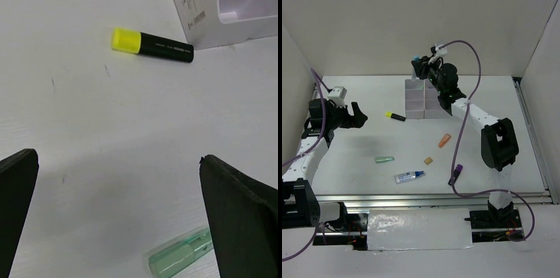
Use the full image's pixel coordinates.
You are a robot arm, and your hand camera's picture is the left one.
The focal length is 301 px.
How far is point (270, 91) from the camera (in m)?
0.414
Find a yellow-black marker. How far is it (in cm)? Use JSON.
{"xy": [152, 47], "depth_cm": 35.9}
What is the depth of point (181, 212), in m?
0.340
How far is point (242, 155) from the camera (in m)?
0.378
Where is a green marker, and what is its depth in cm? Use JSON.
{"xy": [178, 254], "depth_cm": 31.9}
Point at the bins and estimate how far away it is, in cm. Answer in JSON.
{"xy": [190, 2], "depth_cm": 36.4}
